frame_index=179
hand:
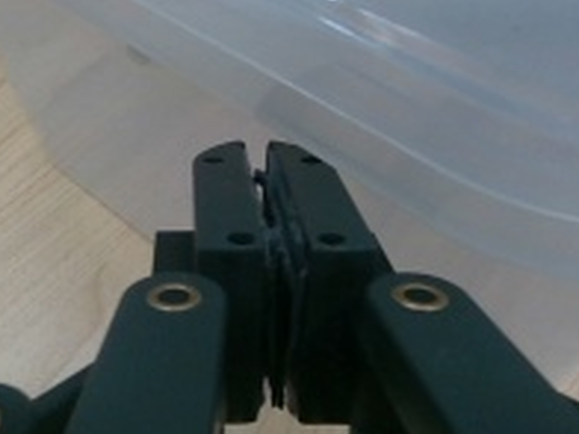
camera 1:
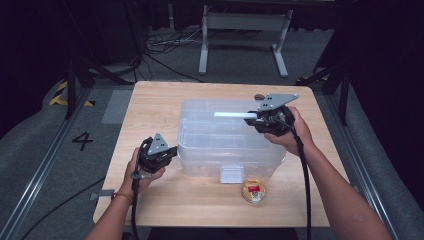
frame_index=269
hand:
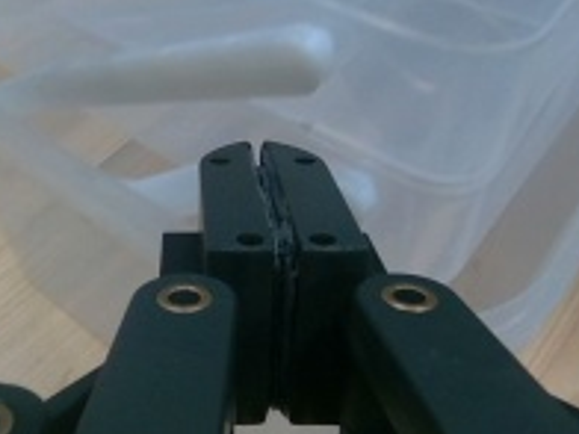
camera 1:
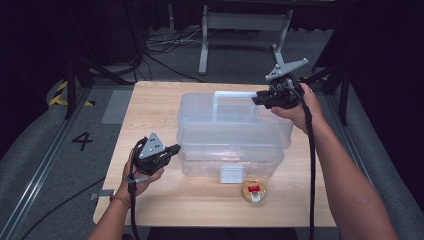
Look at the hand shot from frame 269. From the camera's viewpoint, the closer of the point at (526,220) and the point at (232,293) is the point at (232,293).
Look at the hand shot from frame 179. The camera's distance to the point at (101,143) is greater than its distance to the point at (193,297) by 3.8 inches.
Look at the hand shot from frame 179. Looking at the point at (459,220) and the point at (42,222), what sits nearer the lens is the point at (459,220).
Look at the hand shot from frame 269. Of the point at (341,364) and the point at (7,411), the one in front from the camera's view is the point at (7,411).
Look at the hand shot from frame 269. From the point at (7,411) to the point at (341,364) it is 1.8 inches.
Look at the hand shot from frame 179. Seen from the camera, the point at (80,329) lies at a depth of 6.7 inches.
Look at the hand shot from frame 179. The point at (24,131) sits 8.2 inches from the camera.
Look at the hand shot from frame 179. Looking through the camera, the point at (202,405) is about 2.3 inches away.
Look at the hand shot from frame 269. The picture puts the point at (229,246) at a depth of 3.3 inches.
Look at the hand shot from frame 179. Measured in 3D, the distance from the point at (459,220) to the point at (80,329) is 4.5 inches.
